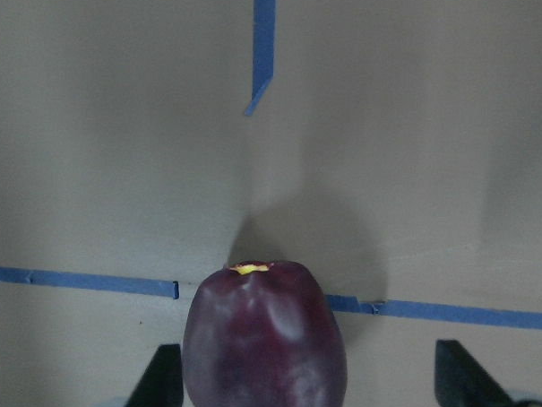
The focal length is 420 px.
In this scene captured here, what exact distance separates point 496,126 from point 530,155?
0.021m

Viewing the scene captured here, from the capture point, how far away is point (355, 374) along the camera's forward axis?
0.237 metres

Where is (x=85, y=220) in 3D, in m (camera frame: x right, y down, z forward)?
(-0.103, 0.009, 0.232)

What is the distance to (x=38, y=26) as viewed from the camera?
8.05 inches

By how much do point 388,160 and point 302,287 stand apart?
74 millimetres

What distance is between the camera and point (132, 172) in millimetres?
220

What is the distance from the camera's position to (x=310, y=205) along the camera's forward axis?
21.2 centimetres

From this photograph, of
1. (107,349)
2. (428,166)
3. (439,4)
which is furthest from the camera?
(107,349)

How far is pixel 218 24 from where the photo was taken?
0.193 metres

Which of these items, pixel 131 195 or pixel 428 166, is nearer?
pixel 428 166

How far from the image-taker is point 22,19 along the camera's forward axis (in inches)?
8.06

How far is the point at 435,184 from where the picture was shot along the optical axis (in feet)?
0.656

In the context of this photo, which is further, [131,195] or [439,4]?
[131,195]

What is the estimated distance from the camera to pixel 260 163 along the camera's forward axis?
209mm

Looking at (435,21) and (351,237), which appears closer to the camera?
(435,21)

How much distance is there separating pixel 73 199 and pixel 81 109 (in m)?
0.050

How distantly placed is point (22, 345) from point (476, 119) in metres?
0.293

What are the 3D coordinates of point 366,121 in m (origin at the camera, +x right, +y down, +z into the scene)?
(0.045, -0.039, 0.196)

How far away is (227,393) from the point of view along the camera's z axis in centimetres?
17.6

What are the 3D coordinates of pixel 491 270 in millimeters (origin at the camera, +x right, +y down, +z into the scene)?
(111, 34, 209)

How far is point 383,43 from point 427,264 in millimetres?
110

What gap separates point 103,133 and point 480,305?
215 millimetres

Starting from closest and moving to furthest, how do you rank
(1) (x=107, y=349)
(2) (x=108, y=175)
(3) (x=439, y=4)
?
(3) (x=439, y=4) < (2) (x=108, y=175) < (1) (x=107, y=349)
